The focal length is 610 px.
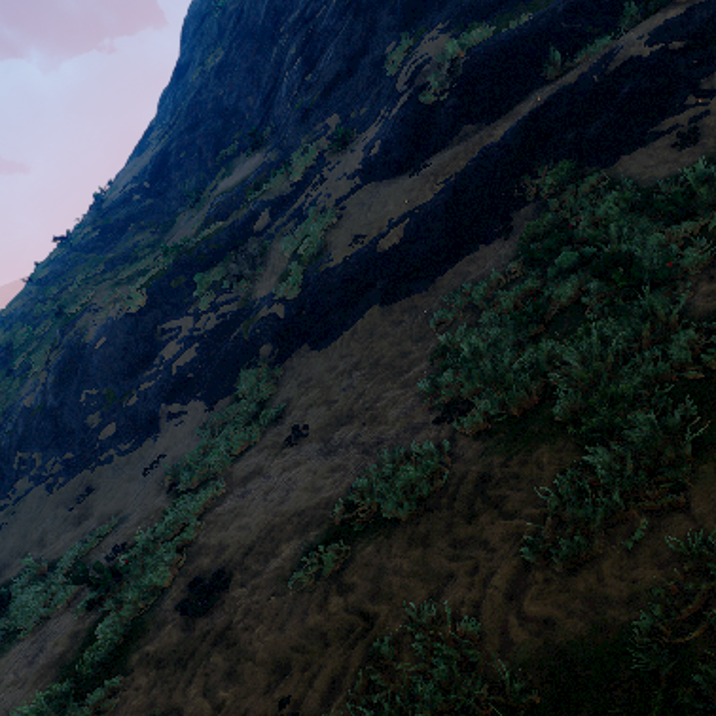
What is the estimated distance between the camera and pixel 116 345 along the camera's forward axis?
61.3 feet

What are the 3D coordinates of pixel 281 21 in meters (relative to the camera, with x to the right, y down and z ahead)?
(-2.73, -12.77, 26.54)

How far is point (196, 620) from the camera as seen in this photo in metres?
5.97

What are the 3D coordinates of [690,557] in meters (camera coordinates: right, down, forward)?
(1.64, 0.99, 2.71)

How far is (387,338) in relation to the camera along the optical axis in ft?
34.4

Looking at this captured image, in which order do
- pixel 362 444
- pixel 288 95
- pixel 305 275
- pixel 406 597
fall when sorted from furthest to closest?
pixel 288 95 > pixel 305 275 > pixel 362 444 > pixel 406 597

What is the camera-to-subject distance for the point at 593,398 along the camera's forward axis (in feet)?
14.7

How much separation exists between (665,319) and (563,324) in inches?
67.3

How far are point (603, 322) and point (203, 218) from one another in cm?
1887

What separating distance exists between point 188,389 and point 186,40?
30.8 m

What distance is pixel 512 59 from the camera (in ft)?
42.8

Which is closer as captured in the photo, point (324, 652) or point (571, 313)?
point (324, 652)

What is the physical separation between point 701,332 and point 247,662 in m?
4.48

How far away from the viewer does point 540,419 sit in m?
5.01

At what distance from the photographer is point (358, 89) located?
18164 mm

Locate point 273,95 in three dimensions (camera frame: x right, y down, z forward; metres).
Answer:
(-2.88, -9.35, 24.65)

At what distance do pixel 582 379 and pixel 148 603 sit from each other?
223 inches

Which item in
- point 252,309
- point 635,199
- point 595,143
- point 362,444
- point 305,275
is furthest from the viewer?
point 252,309

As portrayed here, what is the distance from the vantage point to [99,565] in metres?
8.89

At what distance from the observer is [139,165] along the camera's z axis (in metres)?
34.2

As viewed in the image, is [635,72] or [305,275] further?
[305,275]

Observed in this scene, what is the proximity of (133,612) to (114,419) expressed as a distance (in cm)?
1043
